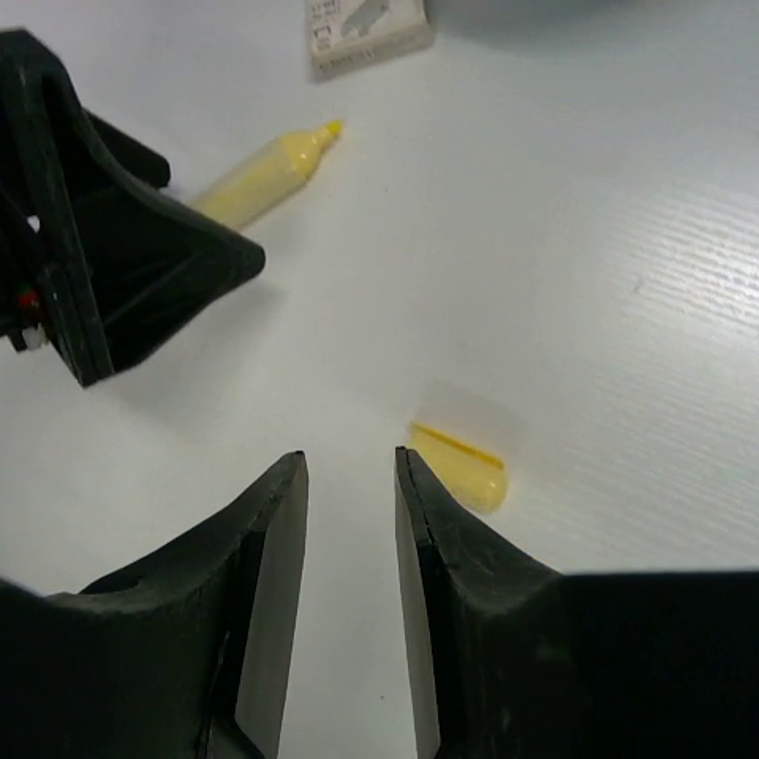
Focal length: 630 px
the yellow highlighter near <282, 166> fingertip range - 17 cm
